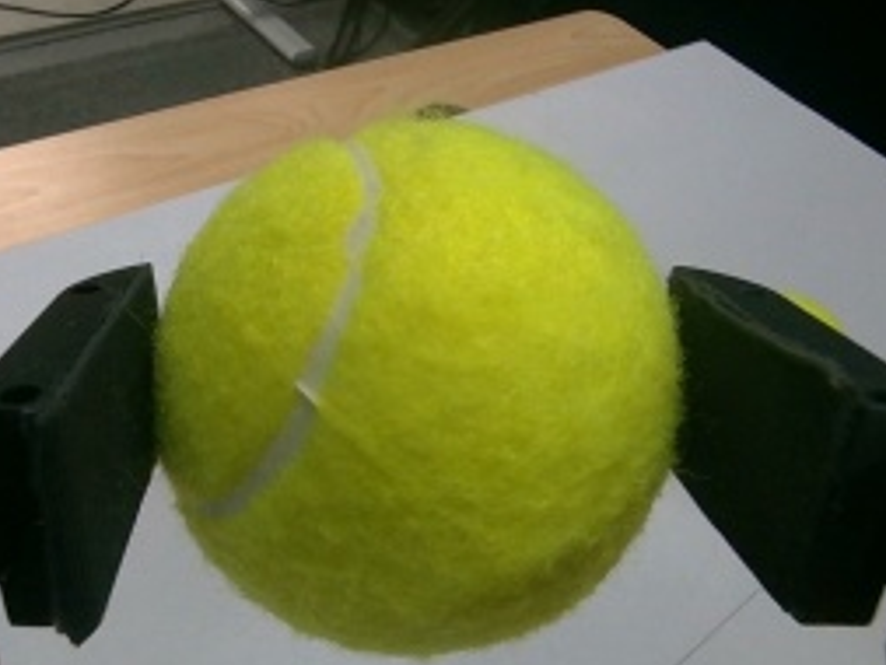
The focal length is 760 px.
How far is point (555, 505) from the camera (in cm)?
8.3
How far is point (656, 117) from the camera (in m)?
0.52
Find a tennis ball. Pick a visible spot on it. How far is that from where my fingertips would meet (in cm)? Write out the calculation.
Where the fingertips would meet: at (394, 352), depth ≈ 10.8 cm
Tennis ball: at (418, 351), depth ≈ 7.9 cm
Ahead = object depth - fingertip depth = 7.9 - 10.8 = -2.9 cm
Right of the fingertips ≈ 0.1 cm
Down from the fingertips ≈ 0.1 cm
Distance = sqrt(ahead^2 + right^2 + down^2) = sqrt((-2.9)^2 + 0.1^2 + 0.1^2) = 2.9 cm
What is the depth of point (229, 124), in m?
0.47
